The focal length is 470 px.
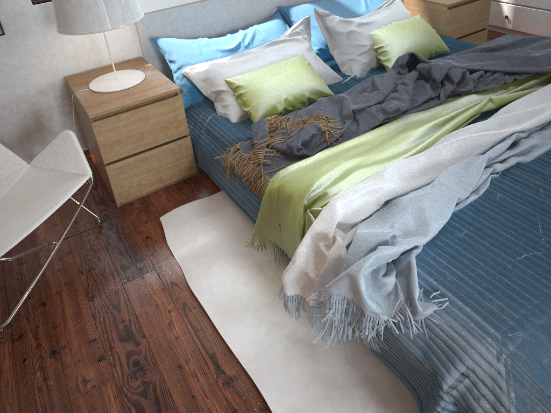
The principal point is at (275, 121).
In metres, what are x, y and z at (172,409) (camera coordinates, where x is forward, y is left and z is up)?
(1.39, 0.31, -0.85)

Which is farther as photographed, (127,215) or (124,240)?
(127,215)

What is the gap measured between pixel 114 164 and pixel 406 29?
1760mm

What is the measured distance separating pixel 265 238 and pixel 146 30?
1.44 m

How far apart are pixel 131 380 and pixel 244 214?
2.69ft

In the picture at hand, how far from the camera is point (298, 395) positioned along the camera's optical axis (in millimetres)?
1359

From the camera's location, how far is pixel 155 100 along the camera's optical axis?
221 cm

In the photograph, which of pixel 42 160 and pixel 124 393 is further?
pixel 42 160

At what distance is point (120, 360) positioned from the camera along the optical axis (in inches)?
61.2

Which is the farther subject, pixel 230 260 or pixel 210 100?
pixel 210 100

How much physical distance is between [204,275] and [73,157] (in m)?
0.76

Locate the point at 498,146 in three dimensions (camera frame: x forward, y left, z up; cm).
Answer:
(176, -84, -9)

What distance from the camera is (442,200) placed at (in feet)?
4.99

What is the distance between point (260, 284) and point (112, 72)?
1.39 m

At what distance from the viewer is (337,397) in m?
1.34

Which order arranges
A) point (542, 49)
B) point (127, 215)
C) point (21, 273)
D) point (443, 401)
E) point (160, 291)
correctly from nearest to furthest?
point (443, 401), point (160, 291), point (21, 273), point (127, 215), point (542, 49)

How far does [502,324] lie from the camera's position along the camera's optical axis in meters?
1.20

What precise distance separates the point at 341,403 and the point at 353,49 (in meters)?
1.87

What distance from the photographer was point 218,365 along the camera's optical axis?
4.93 feet

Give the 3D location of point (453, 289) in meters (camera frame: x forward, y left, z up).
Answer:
(1.31, -0.50, -0.47)

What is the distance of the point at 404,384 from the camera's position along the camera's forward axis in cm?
133

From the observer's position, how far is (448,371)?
117cm

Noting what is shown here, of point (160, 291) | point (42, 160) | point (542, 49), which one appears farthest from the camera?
point (542, 49)
